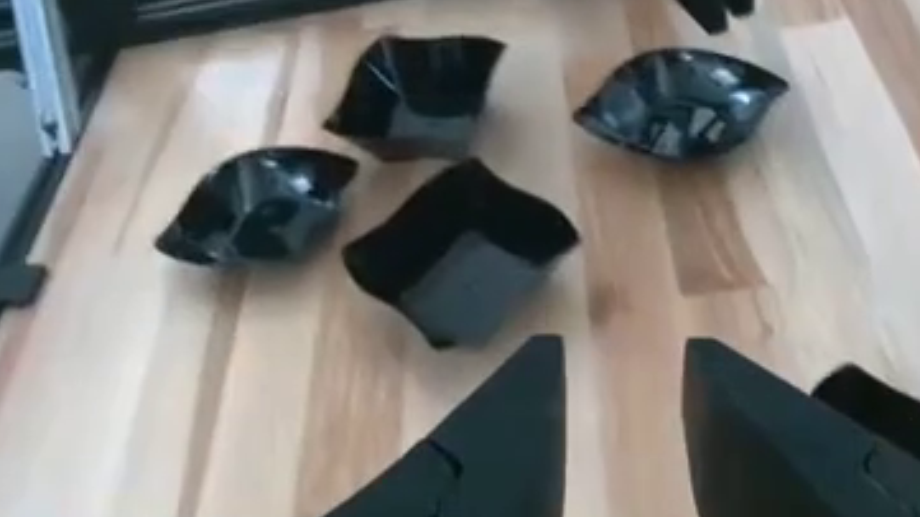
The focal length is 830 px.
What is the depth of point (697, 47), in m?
0.499
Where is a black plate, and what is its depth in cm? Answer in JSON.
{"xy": [258, 212], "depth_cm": 43.7}
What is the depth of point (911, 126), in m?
0.430
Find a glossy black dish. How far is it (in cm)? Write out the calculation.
Position in the image: (452, 263)
Edges: (401, 310), (516, 188)
Apparent size = √((516 − 401)² + (310 − 188)²) = 168 px
Real size ≈ 8.0 cm
Depth = focal length × real size ÷ apparent size = 830 × 8.0 ÷ 168 = 39.5 cm
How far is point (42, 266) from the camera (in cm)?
46.1
